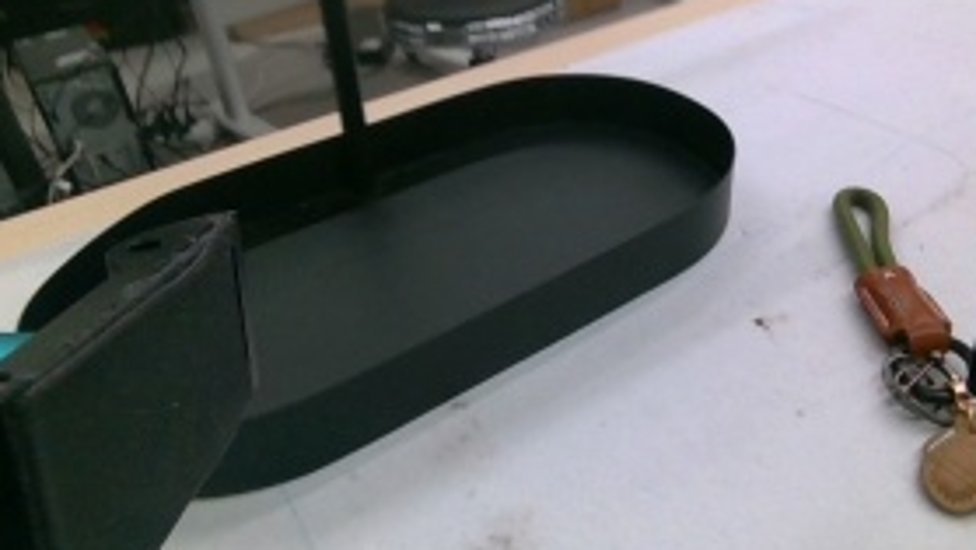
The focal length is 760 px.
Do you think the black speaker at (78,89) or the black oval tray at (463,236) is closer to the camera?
The black oval tray

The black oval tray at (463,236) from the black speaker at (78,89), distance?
Approximately 55.4 inches

